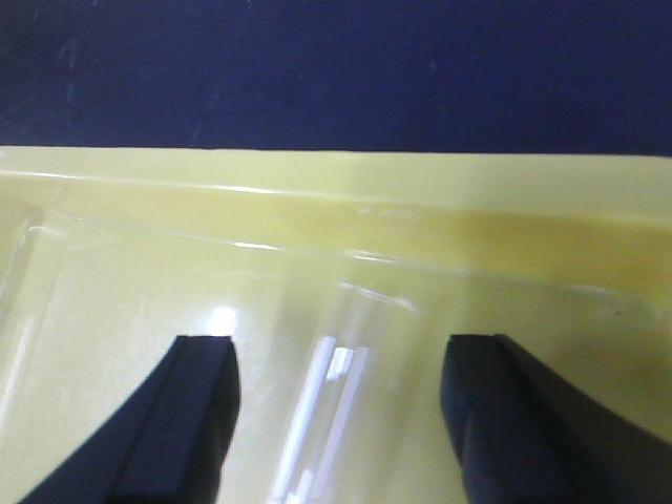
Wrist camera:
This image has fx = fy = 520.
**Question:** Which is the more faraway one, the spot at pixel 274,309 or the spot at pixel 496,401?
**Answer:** the spot at pixel 274,309

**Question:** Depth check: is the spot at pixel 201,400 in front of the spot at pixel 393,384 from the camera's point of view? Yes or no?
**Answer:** yes

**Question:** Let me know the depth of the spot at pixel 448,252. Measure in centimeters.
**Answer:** around 13.7 cm

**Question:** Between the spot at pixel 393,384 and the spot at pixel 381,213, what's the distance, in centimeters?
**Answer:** around 5.2 cm

